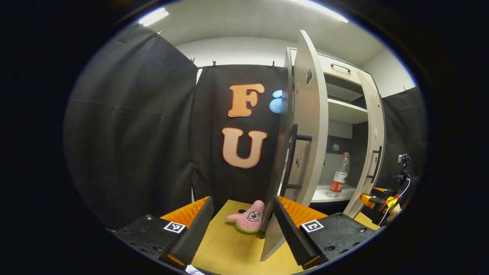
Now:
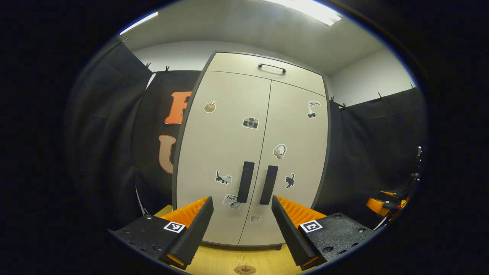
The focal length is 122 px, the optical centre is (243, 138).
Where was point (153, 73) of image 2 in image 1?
[199, 68]
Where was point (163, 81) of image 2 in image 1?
[214, 76]
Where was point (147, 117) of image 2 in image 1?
[204, 111]
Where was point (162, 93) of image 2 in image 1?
[217, 87]
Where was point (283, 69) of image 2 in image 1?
[348, 69]
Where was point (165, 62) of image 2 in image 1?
[208, 58]
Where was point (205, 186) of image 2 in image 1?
hidden
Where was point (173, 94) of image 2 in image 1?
[231, 88]
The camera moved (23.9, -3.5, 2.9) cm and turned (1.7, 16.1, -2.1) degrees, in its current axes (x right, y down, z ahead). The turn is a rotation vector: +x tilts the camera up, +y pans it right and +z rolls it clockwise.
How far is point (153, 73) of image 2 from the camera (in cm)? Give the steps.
In image 1: (199, 68)
Lens distortion: too large to triangulate
Depth by eye ≈ 77.2 cm
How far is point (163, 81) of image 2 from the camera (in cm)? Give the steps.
In image 1: (214, 76)
Lens distortion: too large to triangulate
Depth by eye ≈ 79.1 cm
